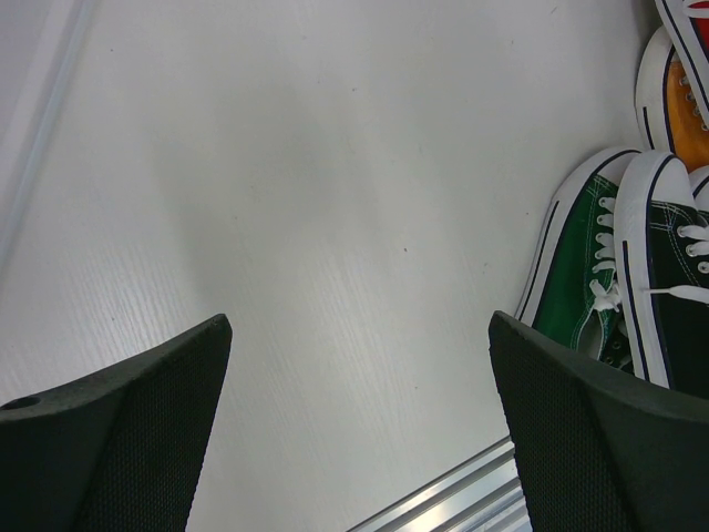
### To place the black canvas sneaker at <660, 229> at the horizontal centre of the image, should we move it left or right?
Left.

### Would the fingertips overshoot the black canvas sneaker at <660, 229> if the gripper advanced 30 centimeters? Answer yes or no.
Yes.

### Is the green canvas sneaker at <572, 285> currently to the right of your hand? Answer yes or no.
Yes.

